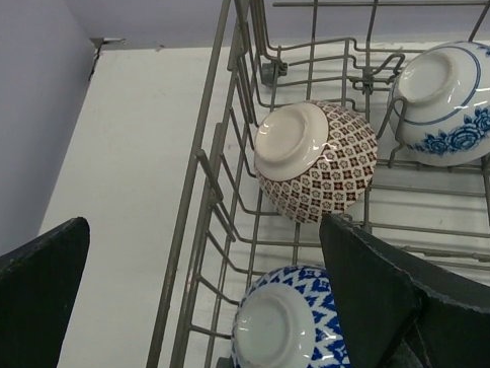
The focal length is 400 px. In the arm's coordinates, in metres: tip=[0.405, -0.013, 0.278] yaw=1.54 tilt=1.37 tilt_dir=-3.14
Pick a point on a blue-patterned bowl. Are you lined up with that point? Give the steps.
Blue-patterned bowl: pixel (292, 335)
Spot straight below the gripper: (253, 298)
Gap right in the image: about 0.026 m
Gap up in the image: about -0.026 m
Image right, in the arm's axes = (cos(yaw), sin(yaw)) = (cos(1.54), sin(1.54)) = (0.031, 1.000)
Image up, in the arm's axes = (-sin(yaw), cos(yaw)) = (-1.000, 0.031)
Move = gap right * image right + gap up * image up = 0.026 * (0.031, 1.000) + (-0.026) * (-1.000, 0.031) = (0.027, 0.025) m
Target = tip + move = (0.405, -0.013) + (0.027, 0.025) = (0.432, 0.012) m
Distance to move = sqrt(0.027^2 + 0.025^2) = 0.037 m
Lined up (within 0.02 m)? 0.037 >= 0.02, so no
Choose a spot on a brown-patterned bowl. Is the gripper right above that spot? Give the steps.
Brown-patterned bowl: pixel (317, 159)
Spot straight below the gripper: (253, 298)
Gap right in the image: about 0.056 m
Gap up in the image: about 0.098 m
Image right, in the arm's axes = (cos(yaw), sin(yaw)) = (cos(1.54), sin(1.54)) = (0.031, 1.000)
Image up, in the arm's axes = (-sin(yaw), cos(yaw)) = (-1.000, 0.031)
Move = gap right * image right + gap up * image up = 0.056 * (0.031, 1.000) + 0.098 * (-1.000, 0.031) = (-0.096, 0.059) m
Target = tip + move = (0.405, -0.013) + (-0.096, 0.059) = (0.309, 0.046) m
Distance to move = sqrt((-0.096)^2 + 0.059^2) = 0.113 m
Lined up (within 0.02 m)? 0.113 >= 0.02, so no
